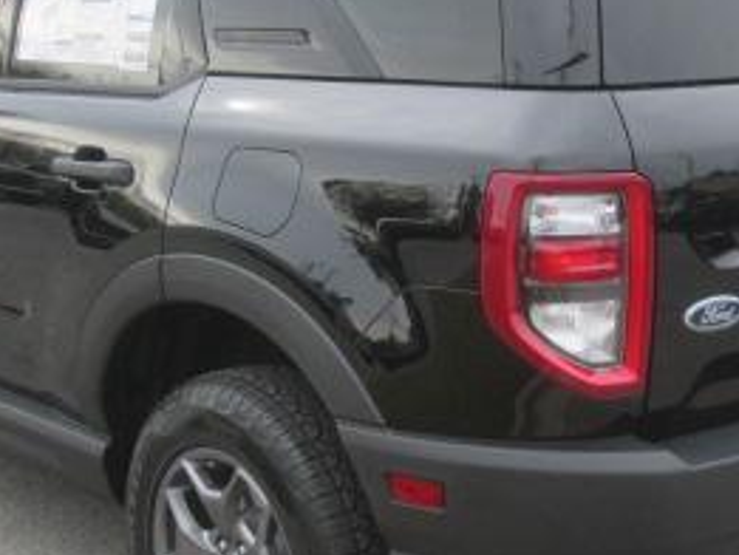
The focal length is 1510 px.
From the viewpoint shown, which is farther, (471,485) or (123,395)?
(123,395)

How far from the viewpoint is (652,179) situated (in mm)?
2481

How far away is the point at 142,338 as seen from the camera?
3.29m

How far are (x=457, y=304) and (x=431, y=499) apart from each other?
1.14 ft

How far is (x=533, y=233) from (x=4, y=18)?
184 cm

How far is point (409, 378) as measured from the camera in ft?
8.50

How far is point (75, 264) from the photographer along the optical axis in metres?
3.32

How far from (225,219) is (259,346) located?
0.33 metres

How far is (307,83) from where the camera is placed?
2.87m

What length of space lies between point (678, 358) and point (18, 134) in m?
1.71

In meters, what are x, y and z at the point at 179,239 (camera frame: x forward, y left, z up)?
(3.00, 0.38, 0.08)

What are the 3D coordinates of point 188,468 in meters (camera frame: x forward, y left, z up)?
(3.08, 0.37, -0.39)

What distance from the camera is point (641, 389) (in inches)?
99.2

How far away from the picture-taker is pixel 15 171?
3502 millimetres

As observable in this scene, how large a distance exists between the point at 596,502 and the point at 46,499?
2447mm

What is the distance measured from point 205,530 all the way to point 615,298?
1089 millimetres

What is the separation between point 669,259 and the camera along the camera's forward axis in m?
2.51

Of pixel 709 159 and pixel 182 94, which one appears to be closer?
pixel 709 159

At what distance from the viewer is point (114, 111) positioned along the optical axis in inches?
128

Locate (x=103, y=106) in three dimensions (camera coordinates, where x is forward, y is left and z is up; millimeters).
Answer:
(3305, 583, 375)
